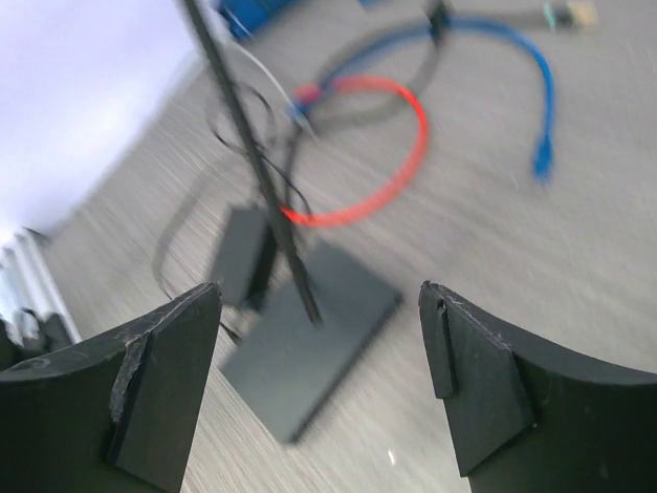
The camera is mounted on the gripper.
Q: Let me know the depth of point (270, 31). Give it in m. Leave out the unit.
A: 0.590
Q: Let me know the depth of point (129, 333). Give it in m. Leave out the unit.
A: 0.094
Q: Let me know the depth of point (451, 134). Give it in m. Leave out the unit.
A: 0.401
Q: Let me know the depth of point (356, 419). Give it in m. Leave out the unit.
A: 0.337
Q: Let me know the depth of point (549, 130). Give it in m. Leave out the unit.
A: 0.360
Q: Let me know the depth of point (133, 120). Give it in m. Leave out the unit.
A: 0.692
